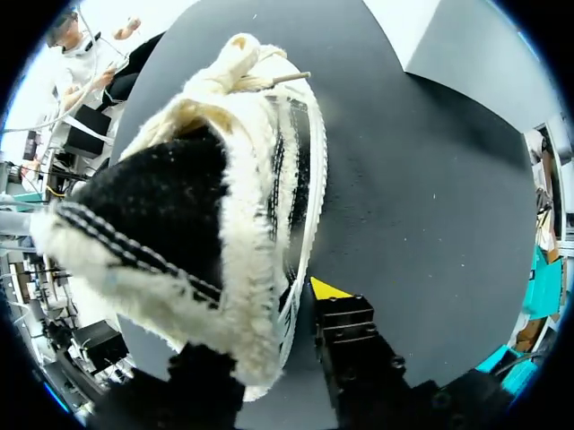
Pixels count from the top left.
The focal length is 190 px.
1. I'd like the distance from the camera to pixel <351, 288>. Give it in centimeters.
12.8 centimeters
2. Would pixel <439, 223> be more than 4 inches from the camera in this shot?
Yes
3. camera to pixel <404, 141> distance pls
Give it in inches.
5.0 inches
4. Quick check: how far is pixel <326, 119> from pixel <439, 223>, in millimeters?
128 millimeters
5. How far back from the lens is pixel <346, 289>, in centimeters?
12.8 centimeters
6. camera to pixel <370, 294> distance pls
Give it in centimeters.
12.6 centimeters
